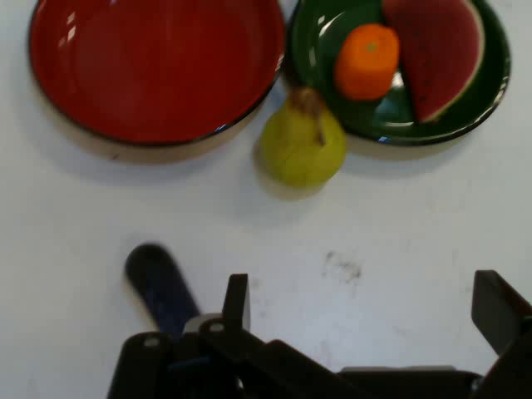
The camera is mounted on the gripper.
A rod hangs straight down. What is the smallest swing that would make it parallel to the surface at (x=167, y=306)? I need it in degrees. 82°
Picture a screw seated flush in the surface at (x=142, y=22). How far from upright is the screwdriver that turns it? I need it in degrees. 3°
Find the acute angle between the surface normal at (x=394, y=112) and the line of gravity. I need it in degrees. 1°
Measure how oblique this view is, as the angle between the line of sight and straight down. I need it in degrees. 21°
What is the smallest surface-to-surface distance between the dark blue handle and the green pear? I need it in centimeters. 11.1 centimetres
